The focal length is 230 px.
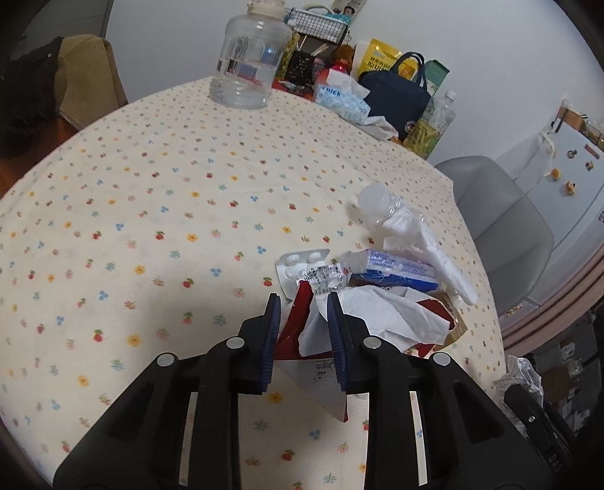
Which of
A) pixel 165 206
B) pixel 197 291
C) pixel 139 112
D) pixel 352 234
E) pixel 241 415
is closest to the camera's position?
pixel 241 415

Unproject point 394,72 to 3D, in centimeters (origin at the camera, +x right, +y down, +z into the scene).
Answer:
(27.2, -49.3, 50.6)

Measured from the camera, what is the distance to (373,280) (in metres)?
0.150

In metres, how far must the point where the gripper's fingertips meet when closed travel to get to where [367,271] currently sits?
0.047

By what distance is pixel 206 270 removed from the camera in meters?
0.150

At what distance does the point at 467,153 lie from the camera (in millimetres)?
873

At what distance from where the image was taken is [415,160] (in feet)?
1.669

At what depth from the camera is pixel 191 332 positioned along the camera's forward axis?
11.9 centimetres

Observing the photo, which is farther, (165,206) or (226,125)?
(226,125)

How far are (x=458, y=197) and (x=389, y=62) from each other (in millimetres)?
508

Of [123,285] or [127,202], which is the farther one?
[127,202]

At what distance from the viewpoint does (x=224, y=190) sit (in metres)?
0.206

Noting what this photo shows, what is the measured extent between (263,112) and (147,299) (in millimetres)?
366

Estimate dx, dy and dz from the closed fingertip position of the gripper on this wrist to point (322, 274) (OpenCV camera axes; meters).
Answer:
(0.014, -0.013, 0.017)

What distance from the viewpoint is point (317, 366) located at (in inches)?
4.70

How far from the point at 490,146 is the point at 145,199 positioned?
1332 millimetres

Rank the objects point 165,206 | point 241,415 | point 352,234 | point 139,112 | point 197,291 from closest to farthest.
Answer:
point 241,415
point 197,291
point 165,206
point 352,234
point 139,112

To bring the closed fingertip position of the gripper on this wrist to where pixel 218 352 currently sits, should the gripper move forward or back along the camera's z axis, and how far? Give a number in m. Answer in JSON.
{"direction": "back", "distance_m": 0.061}

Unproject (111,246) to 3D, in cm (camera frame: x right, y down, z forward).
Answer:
(-13.9, 0.4, 12.8)

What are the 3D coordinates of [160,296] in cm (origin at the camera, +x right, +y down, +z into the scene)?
(-8.9, 3.5, 12.5)

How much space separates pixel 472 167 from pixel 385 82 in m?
0.366

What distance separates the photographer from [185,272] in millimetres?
142

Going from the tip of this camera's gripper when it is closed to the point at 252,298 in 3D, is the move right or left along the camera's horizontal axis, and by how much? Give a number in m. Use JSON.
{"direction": "left", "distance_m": 0.032}

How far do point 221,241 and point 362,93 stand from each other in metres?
0.534

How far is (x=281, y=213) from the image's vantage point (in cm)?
21.3

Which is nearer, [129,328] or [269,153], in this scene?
[129,328]

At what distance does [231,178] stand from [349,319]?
0.597 feet
